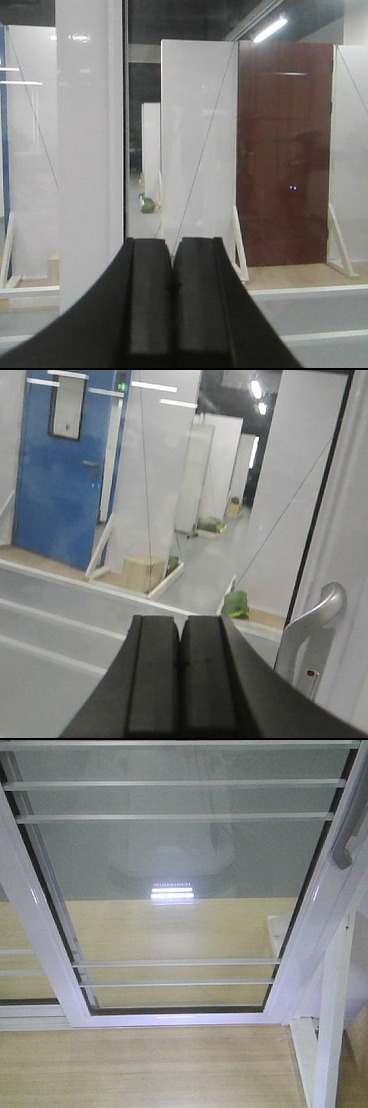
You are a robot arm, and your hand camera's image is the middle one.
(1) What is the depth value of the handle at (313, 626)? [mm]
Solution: 462 millimetres.
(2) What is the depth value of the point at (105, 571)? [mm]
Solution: 575 millimetres.
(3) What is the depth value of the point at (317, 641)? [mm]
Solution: 498 millimetres.
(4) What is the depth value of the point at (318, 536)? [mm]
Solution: 494 millimetres.
